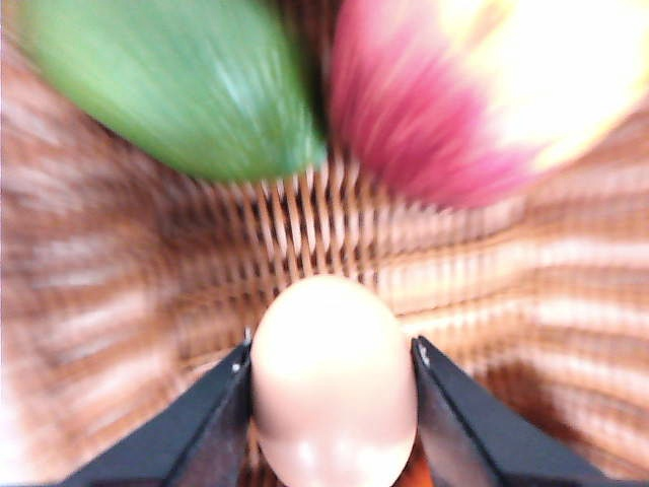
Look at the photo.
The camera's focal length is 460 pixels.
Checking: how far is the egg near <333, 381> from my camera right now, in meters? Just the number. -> 0.10
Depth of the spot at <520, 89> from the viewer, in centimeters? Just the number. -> 10
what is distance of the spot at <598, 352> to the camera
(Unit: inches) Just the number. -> 6
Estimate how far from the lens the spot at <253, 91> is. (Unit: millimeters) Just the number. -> 116
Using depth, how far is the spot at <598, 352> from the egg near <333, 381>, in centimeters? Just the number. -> 10
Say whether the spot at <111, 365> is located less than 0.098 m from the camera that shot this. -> No
